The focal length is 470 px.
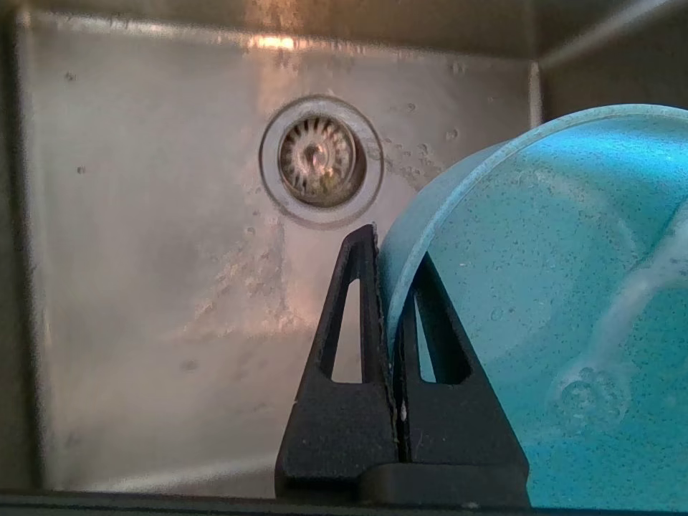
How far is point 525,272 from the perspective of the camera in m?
0.17

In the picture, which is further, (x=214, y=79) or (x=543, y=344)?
(x=214, y=79)

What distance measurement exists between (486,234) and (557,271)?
0.111 feet

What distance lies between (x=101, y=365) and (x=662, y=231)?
37.9 cm

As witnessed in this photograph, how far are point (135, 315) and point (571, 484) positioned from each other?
329 mm

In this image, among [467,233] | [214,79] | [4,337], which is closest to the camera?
[467,233]

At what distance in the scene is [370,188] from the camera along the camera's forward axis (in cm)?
44.0

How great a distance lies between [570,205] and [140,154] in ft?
1.05

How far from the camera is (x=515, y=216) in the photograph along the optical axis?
166 mm

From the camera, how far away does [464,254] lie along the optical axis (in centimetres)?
16.6

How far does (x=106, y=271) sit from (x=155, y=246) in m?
0.04

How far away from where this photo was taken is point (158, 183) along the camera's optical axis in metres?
0.37

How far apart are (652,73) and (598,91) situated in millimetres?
49

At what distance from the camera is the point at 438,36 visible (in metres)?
0.42

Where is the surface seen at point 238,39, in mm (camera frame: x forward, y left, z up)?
(387, 88, 181)

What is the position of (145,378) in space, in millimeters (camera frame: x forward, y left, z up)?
(378, 163, -99)

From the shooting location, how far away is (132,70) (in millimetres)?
363

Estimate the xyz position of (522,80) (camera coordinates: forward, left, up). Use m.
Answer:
(0.486, -0.184, 0.183)

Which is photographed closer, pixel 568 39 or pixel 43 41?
pixel 43 41

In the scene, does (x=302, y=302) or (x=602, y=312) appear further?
(x=302, y=302)

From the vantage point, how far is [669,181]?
0.15m

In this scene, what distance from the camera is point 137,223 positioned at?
37.1cm

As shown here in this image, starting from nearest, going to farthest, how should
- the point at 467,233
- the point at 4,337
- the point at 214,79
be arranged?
the point at 467,233
the point at 4,337
the point at 214,79
